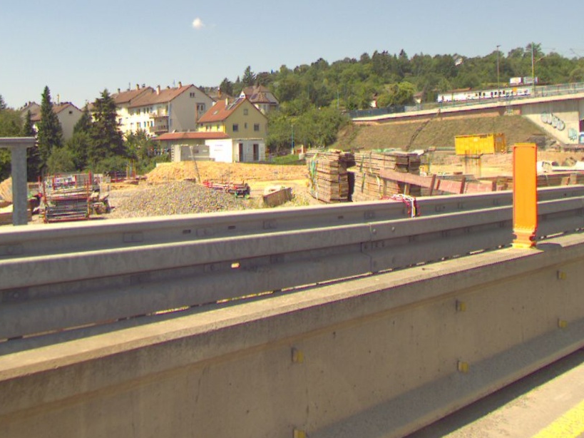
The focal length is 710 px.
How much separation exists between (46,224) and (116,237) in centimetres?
254

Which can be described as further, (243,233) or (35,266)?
(243,233)

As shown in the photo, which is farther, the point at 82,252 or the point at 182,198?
the point at 182,198

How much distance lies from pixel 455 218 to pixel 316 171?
21079 millimetres

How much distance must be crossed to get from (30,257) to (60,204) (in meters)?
2.48

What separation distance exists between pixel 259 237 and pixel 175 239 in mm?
3591

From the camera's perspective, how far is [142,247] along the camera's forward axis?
79.3 feet

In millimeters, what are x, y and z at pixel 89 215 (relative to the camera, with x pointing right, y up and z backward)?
(-7275, 61, -24845)

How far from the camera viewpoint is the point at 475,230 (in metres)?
5.99

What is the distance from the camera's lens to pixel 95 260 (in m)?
23.3

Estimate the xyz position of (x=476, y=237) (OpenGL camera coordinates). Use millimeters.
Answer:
(1389, -119, -5878)

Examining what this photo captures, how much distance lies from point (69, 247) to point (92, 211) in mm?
3506

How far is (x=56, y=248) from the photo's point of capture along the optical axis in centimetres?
2329

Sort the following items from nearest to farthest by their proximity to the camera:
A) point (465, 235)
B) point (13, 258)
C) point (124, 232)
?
point (465, 235) < point (13, 258) < point (124, 232)

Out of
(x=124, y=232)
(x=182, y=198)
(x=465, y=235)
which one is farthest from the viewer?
(x=182, y=198)

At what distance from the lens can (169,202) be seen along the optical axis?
27.4 m

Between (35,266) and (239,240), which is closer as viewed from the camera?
(35,266)

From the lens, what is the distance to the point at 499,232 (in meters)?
6.17

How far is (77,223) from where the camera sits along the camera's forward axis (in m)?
24.4

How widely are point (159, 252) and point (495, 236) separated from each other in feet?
62.8

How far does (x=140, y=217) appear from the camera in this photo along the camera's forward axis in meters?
25.4

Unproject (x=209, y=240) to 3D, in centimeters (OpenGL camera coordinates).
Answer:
(-292, -72, -2492)

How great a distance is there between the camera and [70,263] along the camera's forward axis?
22975 millimetres
